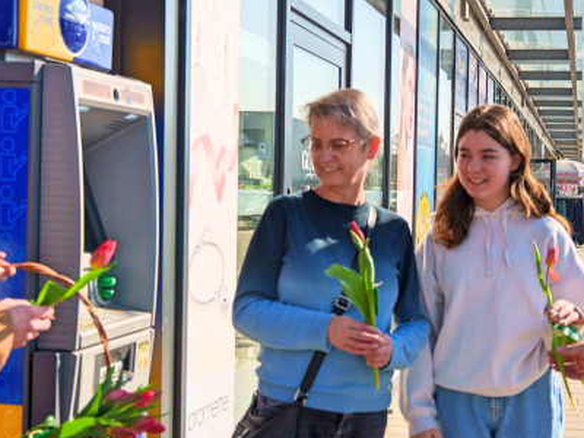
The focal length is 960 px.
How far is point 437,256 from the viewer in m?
2.92

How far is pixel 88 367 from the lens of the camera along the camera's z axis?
2747 millimetres

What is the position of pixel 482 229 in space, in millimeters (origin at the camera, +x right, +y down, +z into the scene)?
(581, 33, 2871)

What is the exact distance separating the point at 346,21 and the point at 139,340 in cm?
367

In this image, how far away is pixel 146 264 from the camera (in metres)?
2.96

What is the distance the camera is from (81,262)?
8.53ft

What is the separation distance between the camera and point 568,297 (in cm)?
282

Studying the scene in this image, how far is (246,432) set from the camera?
2631 millimetres

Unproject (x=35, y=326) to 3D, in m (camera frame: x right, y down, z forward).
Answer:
(-0.47, 0.20, 1.87)

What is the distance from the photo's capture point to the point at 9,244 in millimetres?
2672

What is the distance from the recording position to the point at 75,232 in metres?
2.61

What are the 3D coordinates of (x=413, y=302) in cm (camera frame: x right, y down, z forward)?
(36, 25, 280)

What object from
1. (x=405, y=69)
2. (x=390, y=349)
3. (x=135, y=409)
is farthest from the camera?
(x=405, y=69)

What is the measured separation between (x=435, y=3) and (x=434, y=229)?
716cm

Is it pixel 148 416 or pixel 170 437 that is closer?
pixel 148 416

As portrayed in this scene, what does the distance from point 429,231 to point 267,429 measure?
0.81m

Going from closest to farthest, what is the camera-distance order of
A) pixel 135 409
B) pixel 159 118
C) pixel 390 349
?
pixel 135 409 < pixel 390 349 < pixel 159 118

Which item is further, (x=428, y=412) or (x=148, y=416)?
(x=428, y=412)

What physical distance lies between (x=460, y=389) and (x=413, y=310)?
0.88 feet

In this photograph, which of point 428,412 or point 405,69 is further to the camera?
point 405,69

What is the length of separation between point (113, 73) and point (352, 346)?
4.14 ft

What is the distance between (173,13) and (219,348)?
1.37 meters

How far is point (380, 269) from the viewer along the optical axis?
2721 mm
